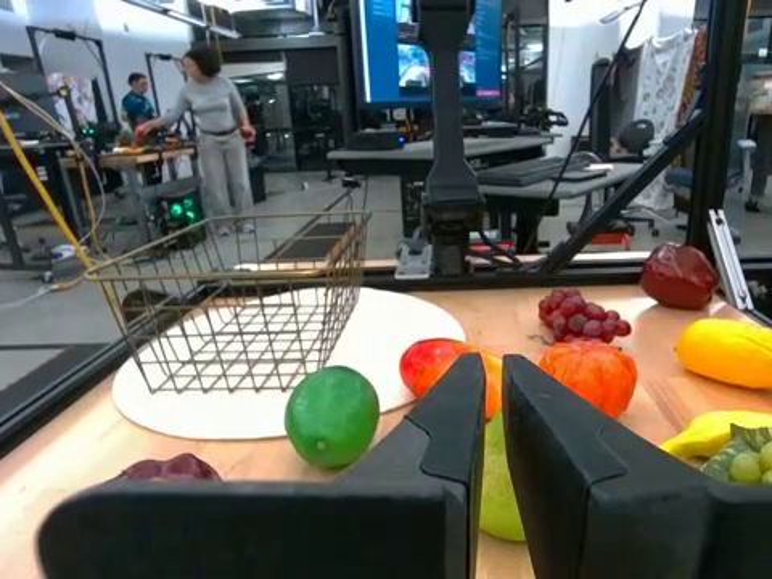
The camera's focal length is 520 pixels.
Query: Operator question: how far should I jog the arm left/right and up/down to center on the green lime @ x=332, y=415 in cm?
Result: Needs 8.5 cm to the left and 14.3 cm down to point at the green lime @ x=332, y=415.
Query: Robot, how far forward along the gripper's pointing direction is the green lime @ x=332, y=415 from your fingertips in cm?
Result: 20.8 cm in the pointing direction.
